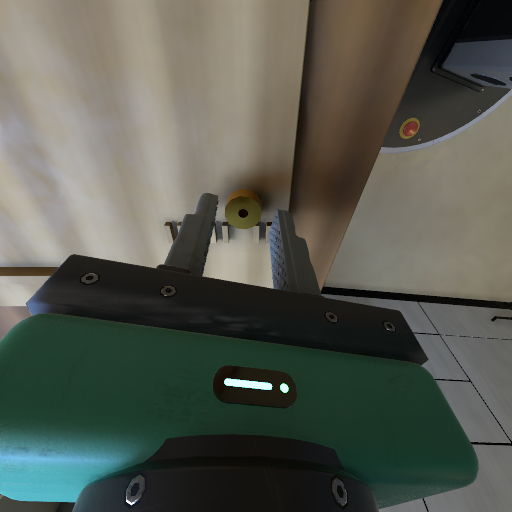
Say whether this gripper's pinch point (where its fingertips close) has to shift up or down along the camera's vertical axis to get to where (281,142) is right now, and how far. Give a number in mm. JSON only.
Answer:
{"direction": "up", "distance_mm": 43}

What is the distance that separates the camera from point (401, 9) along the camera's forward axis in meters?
0.122

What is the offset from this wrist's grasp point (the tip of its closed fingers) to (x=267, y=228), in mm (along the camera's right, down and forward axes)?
(16, 6, 22)

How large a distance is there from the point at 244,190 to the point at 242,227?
2.5 cm

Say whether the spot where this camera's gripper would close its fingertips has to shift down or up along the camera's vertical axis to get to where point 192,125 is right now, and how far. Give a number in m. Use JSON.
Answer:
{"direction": "up", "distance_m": 0.050}

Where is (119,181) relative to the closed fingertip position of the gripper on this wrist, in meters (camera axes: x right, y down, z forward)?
(-0.085, -0.024, 0.005)

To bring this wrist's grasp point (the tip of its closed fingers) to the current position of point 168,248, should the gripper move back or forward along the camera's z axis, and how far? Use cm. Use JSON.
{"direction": "forward", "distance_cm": 4.0}

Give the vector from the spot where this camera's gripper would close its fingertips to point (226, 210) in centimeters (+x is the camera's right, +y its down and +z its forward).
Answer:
(-1.2, -0.3, 0.1)

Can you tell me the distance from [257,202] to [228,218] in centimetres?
2.3

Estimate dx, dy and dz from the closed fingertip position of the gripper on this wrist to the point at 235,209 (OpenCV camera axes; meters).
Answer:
(-0.006, -0.004, 0.000)

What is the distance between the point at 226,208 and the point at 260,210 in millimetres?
22

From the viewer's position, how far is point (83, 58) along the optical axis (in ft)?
0.415

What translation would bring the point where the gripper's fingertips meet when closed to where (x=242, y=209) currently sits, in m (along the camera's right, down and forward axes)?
(-0.002, -0.006, 0.013)

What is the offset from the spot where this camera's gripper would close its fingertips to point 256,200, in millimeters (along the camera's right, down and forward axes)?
(8, -9, -1)

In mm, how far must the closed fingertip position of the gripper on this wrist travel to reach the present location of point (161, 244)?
80

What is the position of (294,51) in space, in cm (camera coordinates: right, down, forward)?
(1.9, -10.3, 12.5)

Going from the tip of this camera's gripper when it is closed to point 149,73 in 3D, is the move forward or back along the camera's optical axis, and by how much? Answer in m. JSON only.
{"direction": "back", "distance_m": 0.032}

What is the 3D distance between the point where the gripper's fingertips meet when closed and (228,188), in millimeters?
24

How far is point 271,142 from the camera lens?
0.500 feet

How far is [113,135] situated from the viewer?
149 millimetres
